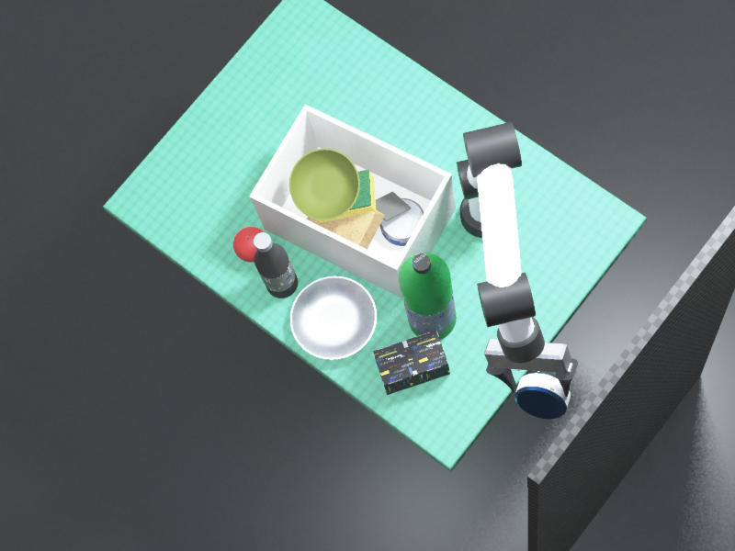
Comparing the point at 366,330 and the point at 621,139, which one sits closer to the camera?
the point at 366,330

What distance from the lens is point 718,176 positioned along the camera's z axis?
12.018 ft

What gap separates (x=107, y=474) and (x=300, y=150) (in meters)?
1.050

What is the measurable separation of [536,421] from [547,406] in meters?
1.012

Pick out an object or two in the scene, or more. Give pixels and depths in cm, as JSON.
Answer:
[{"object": "tile", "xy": [391, 206], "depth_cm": 290.7}, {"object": "bottle", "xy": [274, 267], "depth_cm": 278.0}]

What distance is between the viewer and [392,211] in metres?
2.896

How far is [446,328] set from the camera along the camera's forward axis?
2824mm

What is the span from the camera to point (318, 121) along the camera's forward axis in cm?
287.9

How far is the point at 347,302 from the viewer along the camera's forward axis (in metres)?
2.904

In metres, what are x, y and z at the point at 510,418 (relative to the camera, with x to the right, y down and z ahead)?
(0.319, 0.319, 3.528)

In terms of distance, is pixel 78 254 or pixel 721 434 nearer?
pixel 721 434

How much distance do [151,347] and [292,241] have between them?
83.7 cm

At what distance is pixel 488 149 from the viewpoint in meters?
2.320

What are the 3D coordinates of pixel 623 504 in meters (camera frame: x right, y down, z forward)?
(0.557, 0.499, 3.442)

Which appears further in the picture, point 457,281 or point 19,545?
point 19,545

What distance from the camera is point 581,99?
375.9cm

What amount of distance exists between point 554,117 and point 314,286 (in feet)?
3.552

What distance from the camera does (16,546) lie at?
3.543 meters
